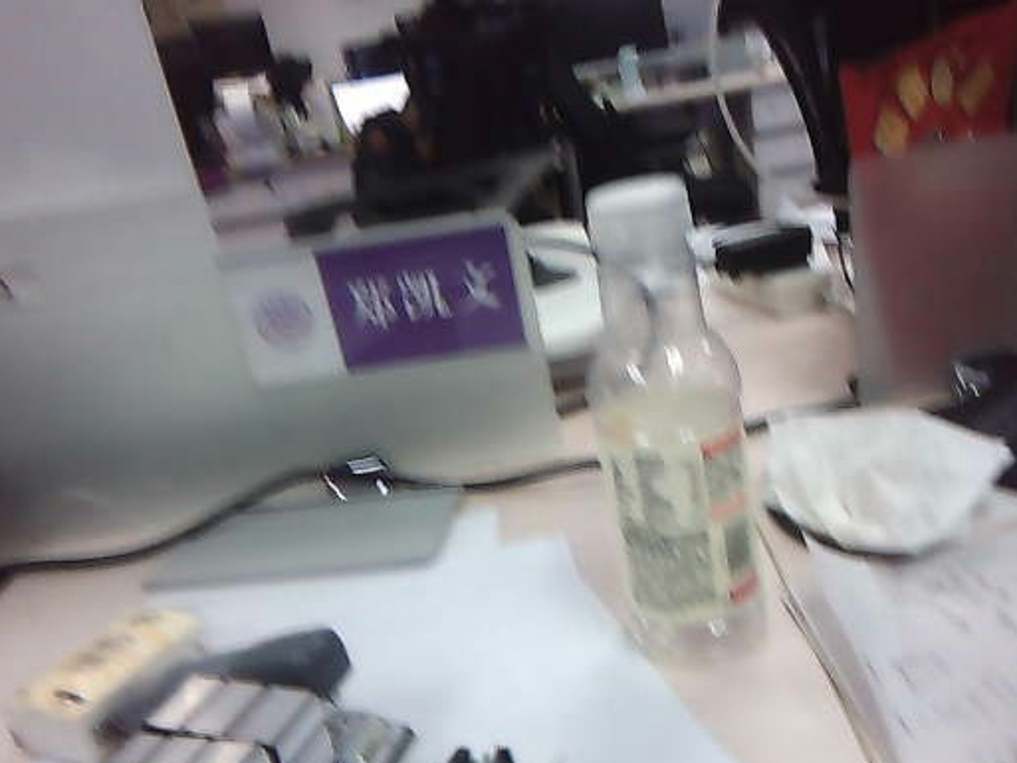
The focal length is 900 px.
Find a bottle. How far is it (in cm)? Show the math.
Location: (665, 383)
Endpoints: (627, 181), (711, 649)
Span in pixels = sqrt((711 - 627)**2 + (649 - 181)**2) = 475 px
Physical span ~ 20.2 cm
Distance from the camera = focal length * physical span / span in pixels = 900 * 20.2 / 475 = 38.3 cm
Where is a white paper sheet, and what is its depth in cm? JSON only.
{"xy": [488, 649], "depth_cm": 43.5}
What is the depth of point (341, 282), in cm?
56.7
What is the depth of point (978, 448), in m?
0.45
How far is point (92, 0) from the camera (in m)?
0.63
